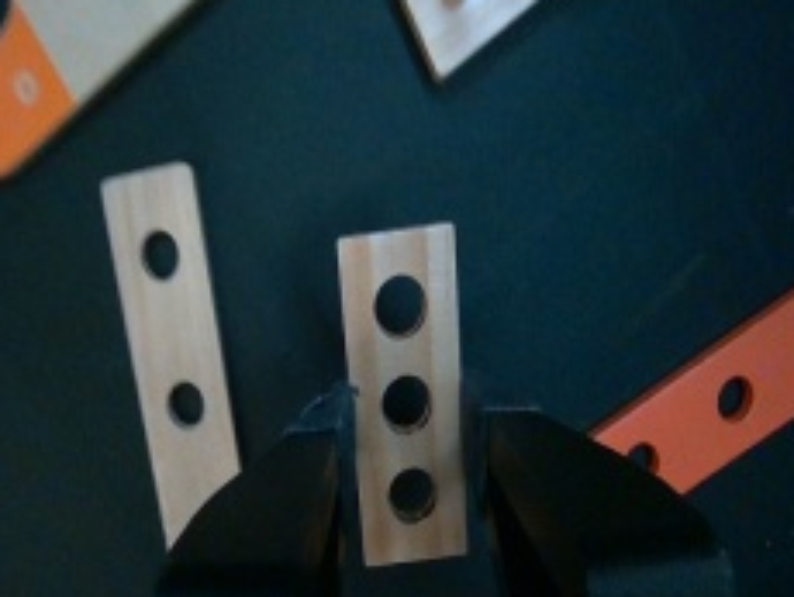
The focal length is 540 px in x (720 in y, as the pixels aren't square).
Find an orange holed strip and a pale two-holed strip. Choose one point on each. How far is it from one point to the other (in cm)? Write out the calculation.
Orange holed strip: pixel (730, 391), depth: about 18.7 cm
Pale two-holed strip: pixel (174, 350), depth: about 17.5 cm
Offset in the image plane: about 18.8 cm
Depth offset = 18.7 - 17.5 = 1.2 cm
Straight-line distance = sqrt(offset in the image plane^2 + depth offset^2) = sqrt(18.8^2 + 1.2^2) = 18.8 cm
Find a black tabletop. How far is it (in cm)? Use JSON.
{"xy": [667, 212], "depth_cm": 17.8}
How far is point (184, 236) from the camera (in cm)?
17.1
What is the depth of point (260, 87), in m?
0.170
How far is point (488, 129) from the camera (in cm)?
17.4
